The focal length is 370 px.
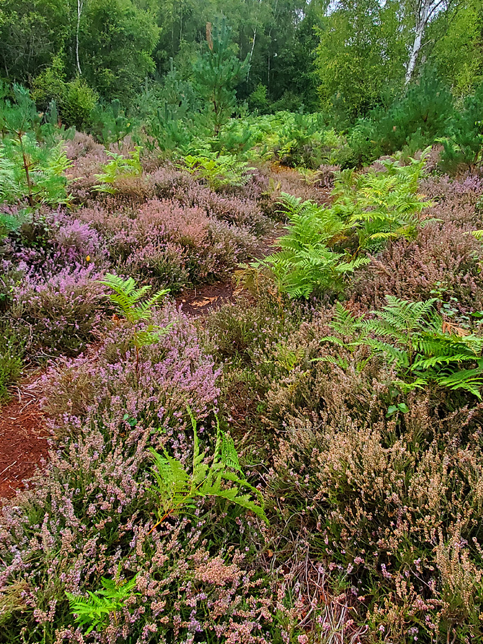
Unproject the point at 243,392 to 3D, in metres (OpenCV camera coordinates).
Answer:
(0.02, 0.48, 2.53)

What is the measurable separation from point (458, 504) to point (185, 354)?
5.76 ft

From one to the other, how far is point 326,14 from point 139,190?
25756 mm

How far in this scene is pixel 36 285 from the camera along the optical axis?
10.5 ft

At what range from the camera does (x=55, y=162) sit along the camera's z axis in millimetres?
5109

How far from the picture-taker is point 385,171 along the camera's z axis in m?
6.83

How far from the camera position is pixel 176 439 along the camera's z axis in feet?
7.05

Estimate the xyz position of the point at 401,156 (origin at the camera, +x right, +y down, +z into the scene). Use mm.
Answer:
(3221, -3345, 7121)

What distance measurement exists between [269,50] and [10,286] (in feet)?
149

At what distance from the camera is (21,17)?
67.1 feet

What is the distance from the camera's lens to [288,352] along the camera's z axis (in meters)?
2.55

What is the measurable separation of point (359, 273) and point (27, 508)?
3.04 m

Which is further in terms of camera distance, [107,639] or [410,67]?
[410,67]

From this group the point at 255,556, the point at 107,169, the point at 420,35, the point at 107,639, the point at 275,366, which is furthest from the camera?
the point at 420,35

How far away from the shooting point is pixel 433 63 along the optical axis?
1581 cm

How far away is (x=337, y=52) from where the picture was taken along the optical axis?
16.7 metres

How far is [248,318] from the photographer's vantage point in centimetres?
316

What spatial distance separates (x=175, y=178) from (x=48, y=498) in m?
5.53

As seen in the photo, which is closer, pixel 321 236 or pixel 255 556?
pixel 255 556

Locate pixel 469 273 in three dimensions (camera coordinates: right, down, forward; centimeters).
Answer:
(189, -41, 298)

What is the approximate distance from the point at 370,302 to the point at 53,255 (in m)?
3.21

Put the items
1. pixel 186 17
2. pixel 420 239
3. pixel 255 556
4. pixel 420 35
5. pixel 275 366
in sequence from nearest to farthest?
pixel 255 556, pixel 275 366, pixel 420 239, pixel 420 35, pixel 186 17

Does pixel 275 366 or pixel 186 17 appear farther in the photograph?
pixel 186 17
